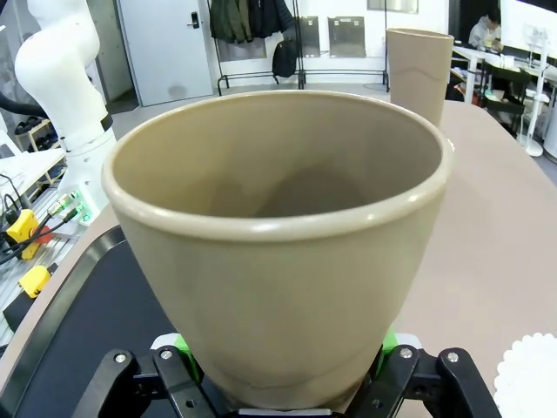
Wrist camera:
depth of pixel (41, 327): 205 mm
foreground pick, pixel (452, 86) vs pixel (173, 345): pixel (173, 345)
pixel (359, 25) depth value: 3081 mm
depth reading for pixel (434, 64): 301 mm
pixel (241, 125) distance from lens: 109 mm
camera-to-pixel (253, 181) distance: 121 mm
